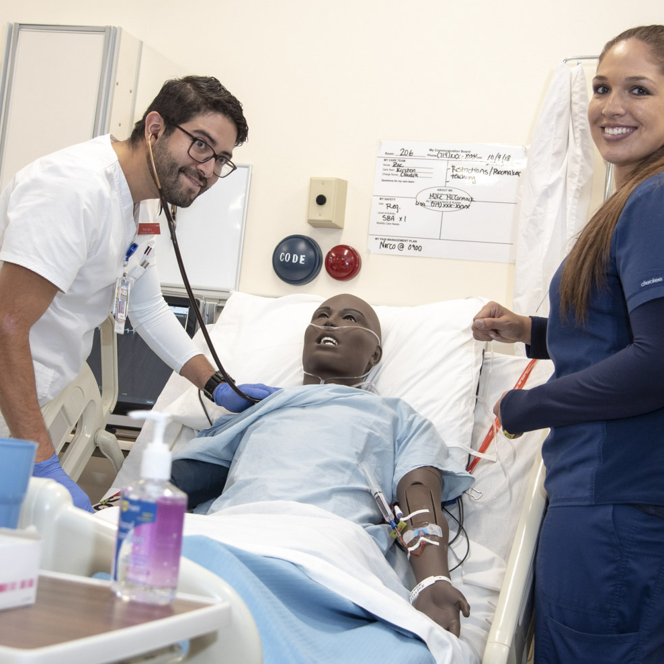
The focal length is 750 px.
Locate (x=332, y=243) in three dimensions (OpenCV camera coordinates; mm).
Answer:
(1, -311, 2626)

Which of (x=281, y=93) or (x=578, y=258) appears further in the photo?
(x=281, y=93)

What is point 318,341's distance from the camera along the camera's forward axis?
2.15 meters

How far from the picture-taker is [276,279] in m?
2.67

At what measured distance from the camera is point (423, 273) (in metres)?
2.55

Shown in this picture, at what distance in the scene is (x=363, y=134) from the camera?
2.62 m

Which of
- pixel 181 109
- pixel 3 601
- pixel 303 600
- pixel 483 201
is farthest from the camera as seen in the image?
pixel 483 201

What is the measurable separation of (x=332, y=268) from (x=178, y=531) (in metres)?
1.98

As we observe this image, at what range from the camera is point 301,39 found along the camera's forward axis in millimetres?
2698

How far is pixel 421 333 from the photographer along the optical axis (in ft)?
7.47

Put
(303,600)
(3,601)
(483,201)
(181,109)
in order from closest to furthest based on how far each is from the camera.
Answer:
(3,601) < (303,600) < (181,109) < (483,201)

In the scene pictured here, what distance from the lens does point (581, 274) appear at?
1.28 metres

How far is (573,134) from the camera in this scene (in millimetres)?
2293

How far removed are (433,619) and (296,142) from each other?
5.82 feet

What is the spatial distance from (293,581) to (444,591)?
46 cm

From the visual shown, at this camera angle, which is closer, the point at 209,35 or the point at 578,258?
the point at 578,258

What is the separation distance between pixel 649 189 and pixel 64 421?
1610 millimetres

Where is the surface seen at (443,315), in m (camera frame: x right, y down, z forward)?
(0.34, -0.05, 2.29)

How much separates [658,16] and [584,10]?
0.75 ft

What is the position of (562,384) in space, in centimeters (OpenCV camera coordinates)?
(39, 9, 125)

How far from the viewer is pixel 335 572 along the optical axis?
1.19 m

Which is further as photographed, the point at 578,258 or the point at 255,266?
the point at 255,266

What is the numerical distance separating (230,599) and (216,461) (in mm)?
1291
